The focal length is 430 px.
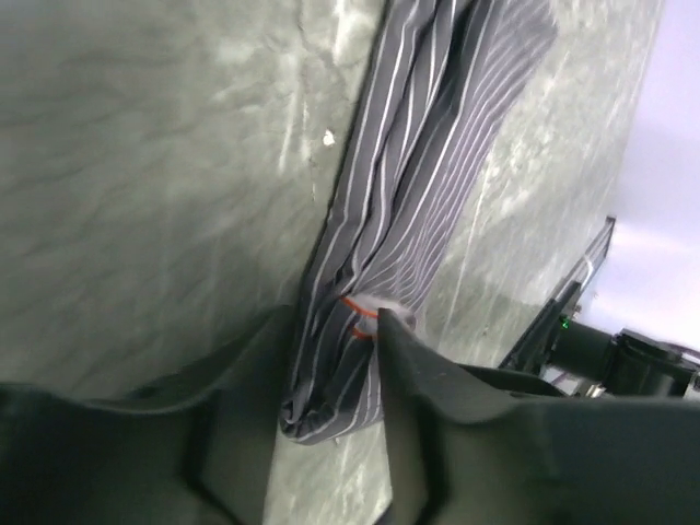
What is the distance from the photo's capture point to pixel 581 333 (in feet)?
1.590

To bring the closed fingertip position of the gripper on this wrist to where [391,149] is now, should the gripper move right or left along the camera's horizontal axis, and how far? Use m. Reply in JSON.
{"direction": "right", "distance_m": 0.022}

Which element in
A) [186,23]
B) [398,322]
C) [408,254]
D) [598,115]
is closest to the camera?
[186,23]

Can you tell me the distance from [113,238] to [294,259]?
6.1 cm

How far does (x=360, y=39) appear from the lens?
14.1 centimetres

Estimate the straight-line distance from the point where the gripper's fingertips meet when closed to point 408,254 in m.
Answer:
0.049

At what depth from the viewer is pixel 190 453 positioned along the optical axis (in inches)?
2.34

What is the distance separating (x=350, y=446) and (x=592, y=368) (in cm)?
36.2

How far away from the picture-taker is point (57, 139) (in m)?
0.085

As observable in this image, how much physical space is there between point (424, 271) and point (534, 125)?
0.156m

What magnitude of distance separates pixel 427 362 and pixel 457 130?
11.0 centimetres

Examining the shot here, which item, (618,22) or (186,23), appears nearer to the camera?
(186,23)

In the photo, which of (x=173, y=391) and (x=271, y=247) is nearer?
(x=173, y=391)

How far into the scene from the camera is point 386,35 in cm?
14.6

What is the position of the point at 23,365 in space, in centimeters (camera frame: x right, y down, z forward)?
(-7.1, 2.2, 9.3)

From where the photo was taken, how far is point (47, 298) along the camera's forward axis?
0.093 metres

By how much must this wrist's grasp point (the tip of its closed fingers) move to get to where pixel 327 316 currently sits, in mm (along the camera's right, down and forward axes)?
(-2, 1, 7)

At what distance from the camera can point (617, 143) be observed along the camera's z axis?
533 mm

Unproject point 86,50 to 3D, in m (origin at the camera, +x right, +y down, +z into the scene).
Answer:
(-0.052, -0.043, 0.085)

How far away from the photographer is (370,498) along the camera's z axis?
264mm

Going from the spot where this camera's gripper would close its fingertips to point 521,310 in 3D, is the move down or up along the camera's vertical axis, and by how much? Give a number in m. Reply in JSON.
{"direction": "down", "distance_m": 0.025}

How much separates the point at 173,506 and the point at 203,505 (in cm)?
1.2

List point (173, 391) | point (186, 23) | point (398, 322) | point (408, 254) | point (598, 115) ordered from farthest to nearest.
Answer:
1. point (598, 115)
2. point (408, 254)
3. point (398, 322)
4. point (186, 23)
5. point (173, 391)

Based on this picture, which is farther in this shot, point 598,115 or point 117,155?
point 598,115

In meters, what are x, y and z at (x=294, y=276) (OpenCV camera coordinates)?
(-0.019, 0.004, 0.151)

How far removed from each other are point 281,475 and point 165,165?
13.9 centimetres

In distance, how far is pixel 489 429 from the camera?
0.134ft
